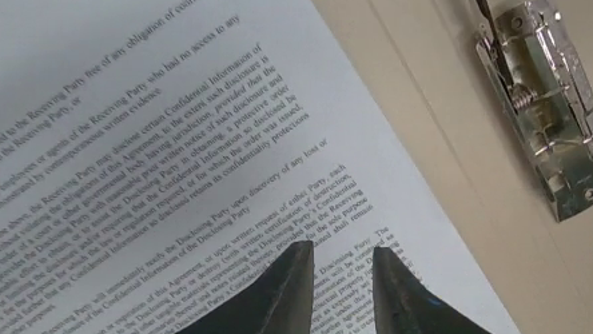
> Is the metal clip at a distance of less than 200 mm from the tips of the gripper fingers? Format: JSON
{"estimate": true}
